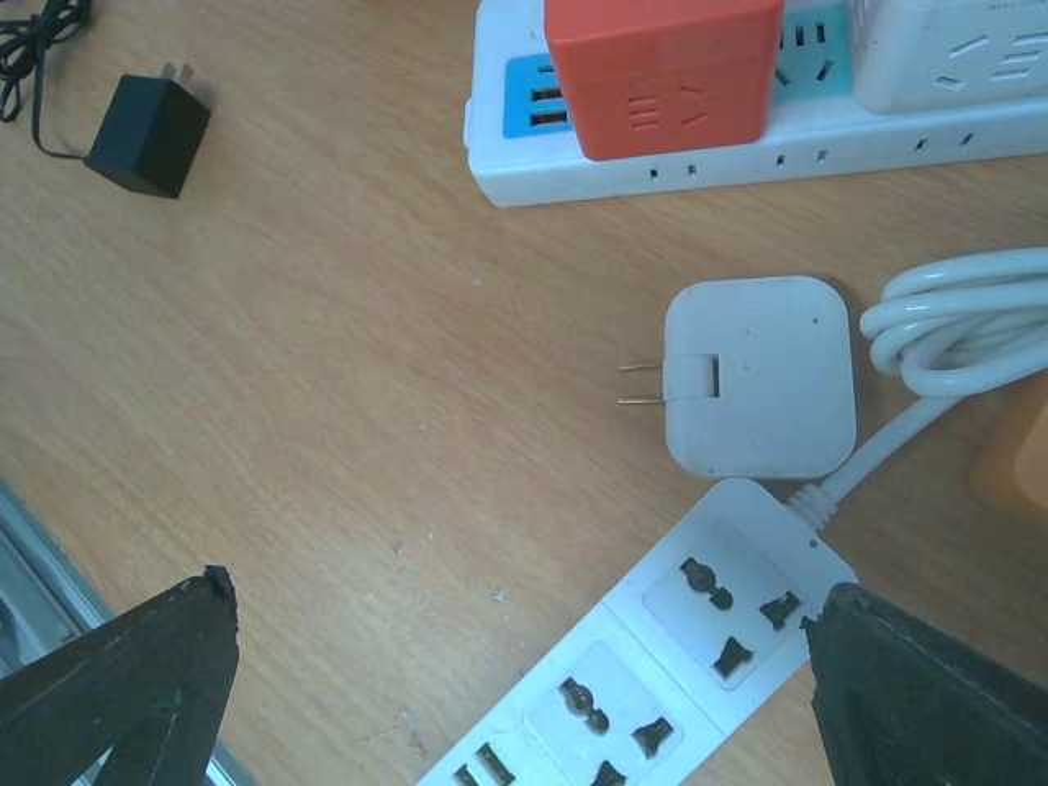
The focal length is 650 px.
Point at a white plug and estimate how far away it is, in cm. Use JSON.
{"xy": [758, 374], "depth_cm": 20.2}
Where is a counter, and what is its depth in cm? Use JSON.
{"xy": [328, 426], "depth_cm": 25.9}
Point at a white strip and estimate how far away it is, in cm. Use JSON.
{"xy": [655, 688], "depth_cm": 17.8}
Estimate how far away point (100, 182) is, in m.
0.326
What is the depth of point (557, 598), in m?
0.220
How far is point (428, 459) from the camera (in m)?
0.244
